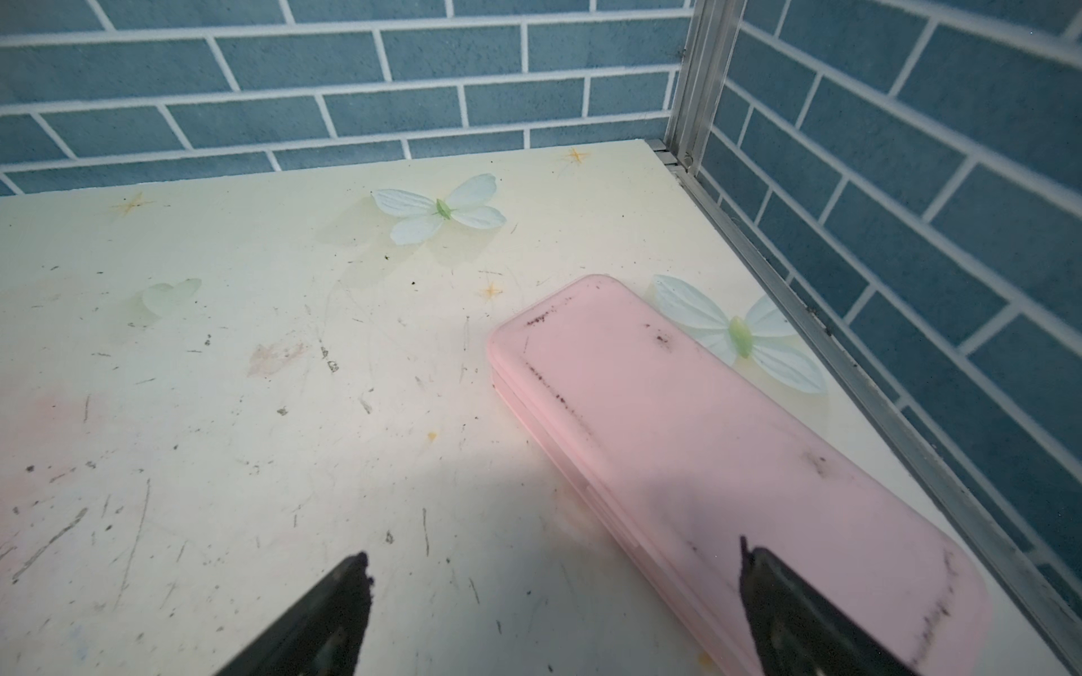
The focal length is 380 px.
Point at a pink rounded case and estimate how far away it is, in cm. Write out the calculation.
Position in the image: (703, 457)
Edge pixels: (660, 595), (797, 419)
Apparent size = sqrt((797 - 660)^2 + (595 - 419)^2) = 223 px
Actual size ≈ 8.8 cm
Depth = focal length * actual size / apparent size = 380 * 8.8 / 223 = 15.0 cm
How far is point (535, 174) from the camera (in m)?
0.349
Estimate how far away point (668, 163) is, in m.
0.409
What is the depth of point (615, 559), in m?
0.156
